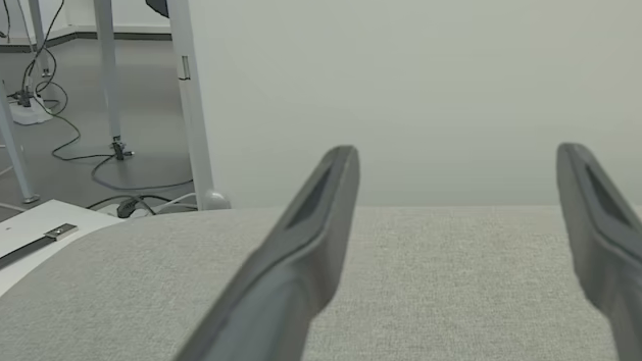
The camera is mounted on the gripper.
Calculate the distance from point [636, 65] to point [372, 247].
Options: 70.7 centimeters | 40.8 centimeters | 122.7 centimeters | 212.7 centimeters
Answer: 40.8 centimeters
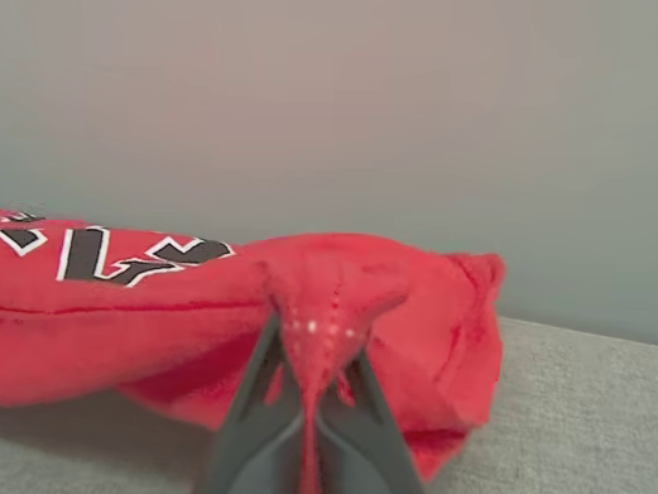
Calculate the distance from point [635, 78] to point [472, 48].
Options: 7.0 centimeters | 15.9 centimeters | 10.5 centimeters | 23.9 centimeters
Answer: 7.0 centimeters
